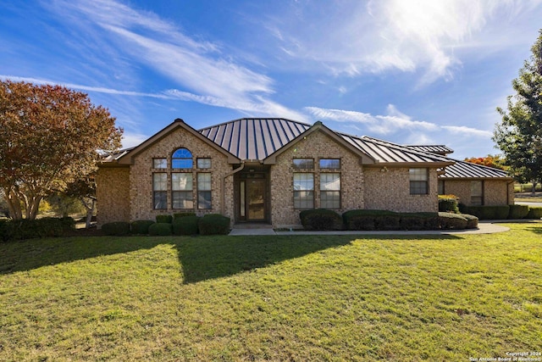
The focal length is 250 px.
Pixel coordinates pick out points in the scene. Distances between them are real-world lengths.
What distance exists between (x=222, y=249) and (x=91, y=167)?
780cm

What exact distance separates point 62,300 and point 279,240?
660 centimetres

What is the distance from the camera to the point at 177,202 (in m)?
13.3

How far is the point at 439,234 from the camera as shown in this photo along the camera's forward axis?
37.0 feet

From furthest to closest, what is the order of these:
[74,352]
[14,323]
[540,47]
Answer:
[540,47]
[14,323]
[74,352]

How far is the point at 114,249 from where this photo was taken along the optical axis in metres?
8.74

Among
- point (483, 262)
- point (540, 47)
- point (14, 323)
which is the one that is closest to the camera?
point (14, 323)

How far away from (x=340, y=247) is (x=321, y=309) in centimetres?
409

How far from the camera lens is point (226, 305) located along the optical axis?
500 centimetres

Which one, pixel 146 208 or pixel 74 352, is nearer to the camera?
pixel 74 352

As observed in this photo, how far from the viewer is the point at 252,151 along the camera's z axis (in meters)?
14.9

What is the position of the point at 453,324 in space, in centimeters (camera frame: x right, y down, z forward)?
(327, 257, 444)

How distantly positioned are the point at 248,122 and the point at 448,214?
14511mm

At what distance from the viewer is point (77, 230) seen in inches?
493

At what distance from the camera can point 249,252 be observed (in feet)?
26.9

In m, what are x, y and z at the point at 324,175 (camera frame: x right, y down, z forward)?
(2.99, -0.28, 13.77)

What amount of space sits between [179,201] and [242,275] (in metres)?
8.21

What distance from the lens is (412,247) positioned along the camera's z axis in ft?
28.6

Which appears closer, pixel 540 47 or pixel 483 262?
pixel 483 262

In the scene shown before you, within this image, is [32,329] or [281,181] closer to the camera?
[32,329]

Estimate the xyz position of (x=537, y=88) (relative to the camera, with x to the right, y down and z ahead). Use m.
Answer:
(19.18, -6.65, 17.83)

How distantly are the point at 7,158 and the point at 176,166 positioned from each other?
6.28 m

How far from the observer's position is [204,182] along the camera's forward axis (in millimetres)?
13391
